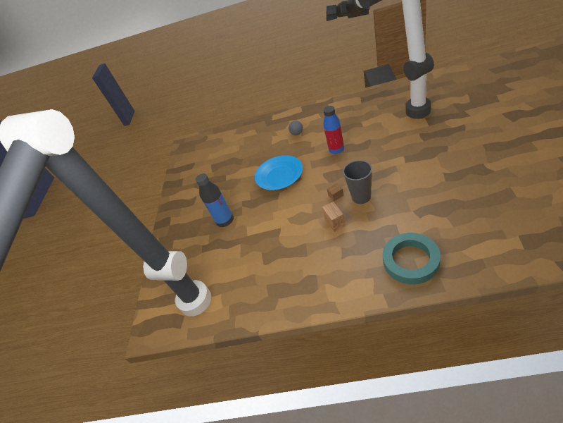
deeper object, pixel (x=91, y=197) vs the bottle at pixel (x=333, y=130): The bottle at pixel (x=333, y=130)
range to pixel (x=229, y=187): 113 centimetres
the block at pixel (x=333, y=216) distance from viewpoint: 90 centimetres
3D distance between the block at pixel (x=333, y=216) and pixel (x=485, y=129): 50 centimetres
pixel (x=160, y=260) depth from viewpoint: 74 centimetres
